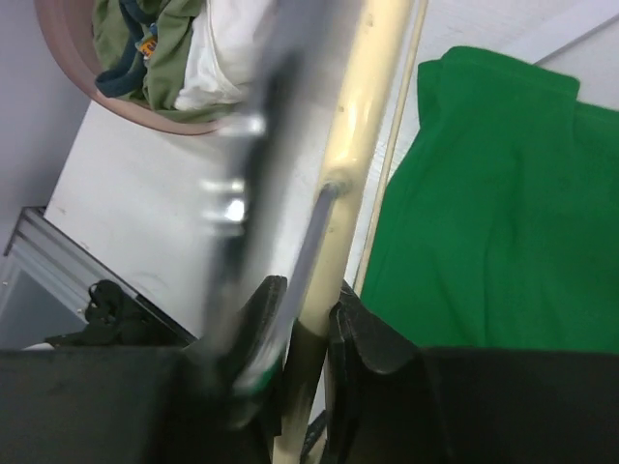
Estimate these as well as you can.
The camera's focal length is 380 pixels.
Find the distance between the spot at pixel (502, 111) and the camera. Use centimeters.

The depth is 36.6 cm.

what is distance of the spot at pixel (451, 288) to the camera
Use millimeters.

That's 386 mm.

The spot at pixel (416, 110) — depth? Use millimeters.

It's 409 mm away.

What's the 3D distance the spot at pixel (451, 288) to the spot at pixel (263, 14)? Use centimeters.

Around 32.0 cm, point to point.

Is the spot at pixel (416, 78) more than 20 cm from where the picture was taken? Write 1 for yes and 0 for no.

1

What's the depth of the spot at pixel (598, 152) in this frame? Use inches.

I'd say 13.7 in.

